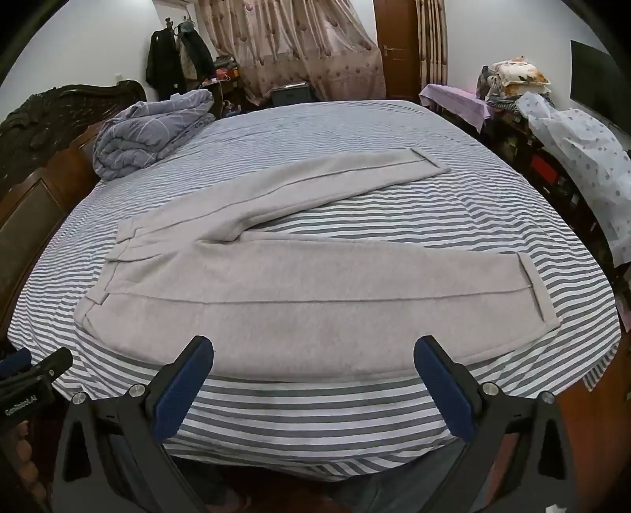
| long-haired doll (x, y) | No long-haired doll visible |
